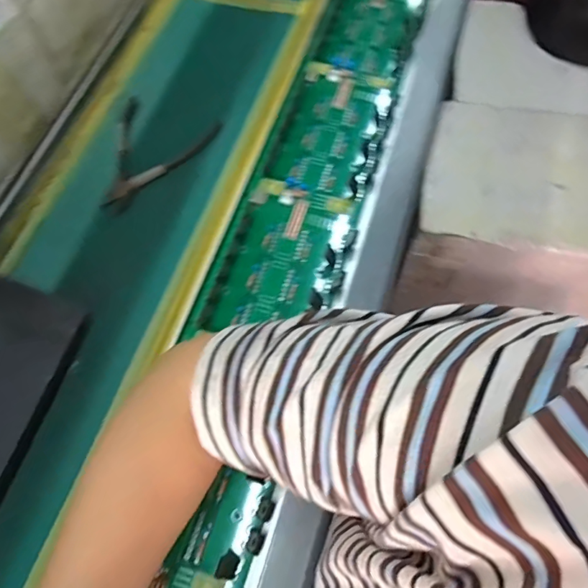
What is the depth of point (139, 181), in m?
0.494
